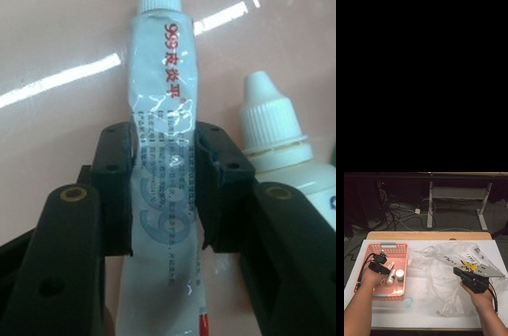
is the spot at <115, 189> further away than 3 centimetres from cam
Return JSON.
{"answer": true}
Give the depth of the white dropper bottle located at <284, 164> relative to the camera. Measure in centimeters. Return JSON.
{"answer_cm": 9.1}
how far apart the spot at <170, 258> and the spot at <146, 111>
Measure in centimeters. Return JSON.
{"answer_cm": 4.4}
Please tell me the depth of the white ointment tube located at <163, 140> as seen from the camera. Measure in centimeters. Return JSON.
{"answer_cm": 8.9}
How far is the white dropper bottle located at <284, 164> to the white ointment tube located at <163, 140> in centimeters? Return JSON.
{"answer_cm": 3.6}
distance camera the spot at <260, 80>
Measure in centimeters. Return JSON.
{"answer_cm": 9.5}
Tell me the distance from the viewpoint to the spot at <170, 258>. Measure in centimeters. Return JSON.
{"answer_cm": 9.0}
Report the point-to-point distance between the spot at <116, 146> and the spot at <115, 189>. Measure in centimeters. Return JSON.
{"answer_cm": 1.5}
